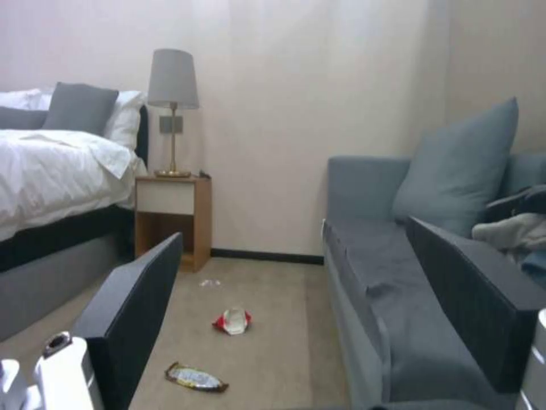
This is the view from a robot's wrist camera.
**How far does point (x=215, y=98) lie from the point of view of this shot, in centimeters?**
199.3 cm

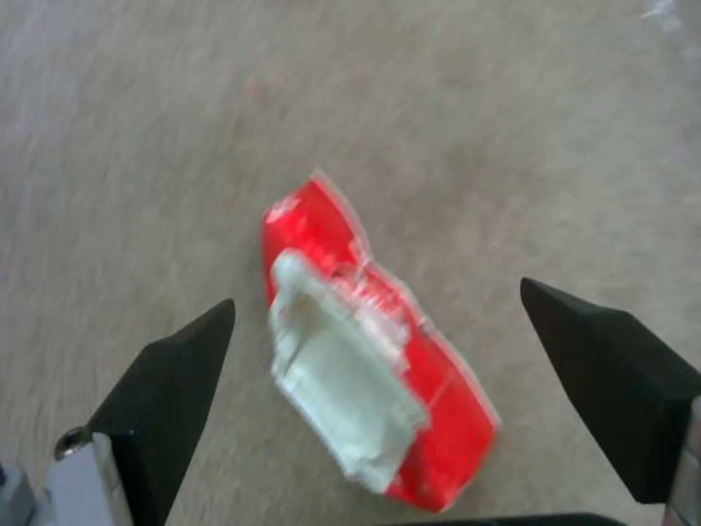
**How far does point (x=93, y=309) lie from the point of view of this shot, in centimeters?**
20.6 cm

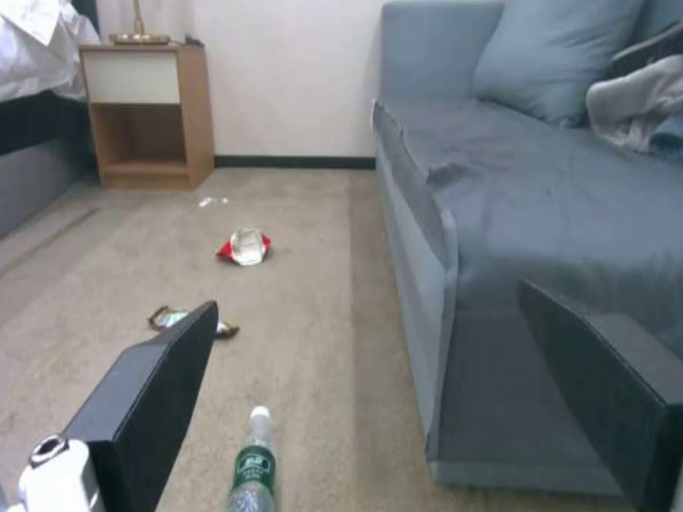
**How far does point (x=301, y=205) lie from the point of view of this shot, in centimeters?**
149.8 cm

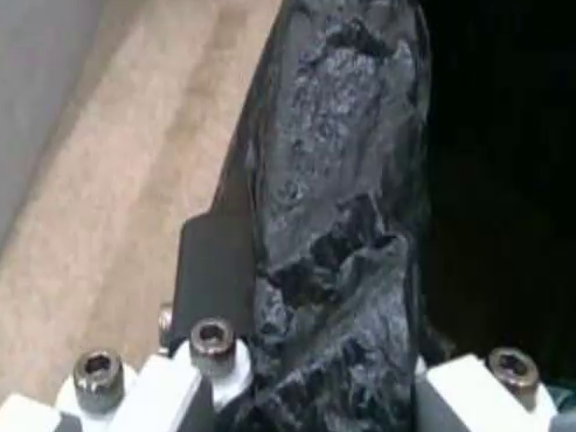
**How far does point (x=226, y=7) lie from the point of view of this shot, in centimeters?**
83.6 cm

